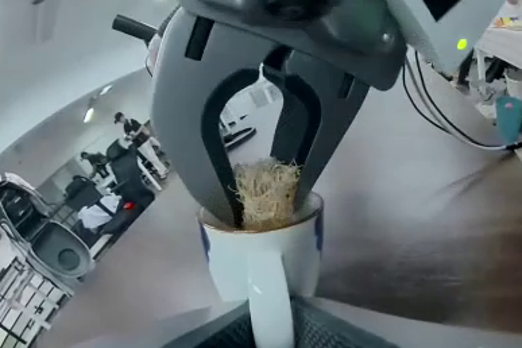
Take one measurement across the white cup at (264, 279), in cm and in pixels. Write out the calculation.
Physical size ≈ 6.1 cm
Endpoints: (216, 287), (319, 272)
Size in the image = √((319 - 216)² + (287 - 272)²) = 104 px
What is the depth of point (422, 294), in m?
0.12
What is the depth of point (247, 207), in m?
0.12
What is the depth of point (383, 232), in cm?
18.1
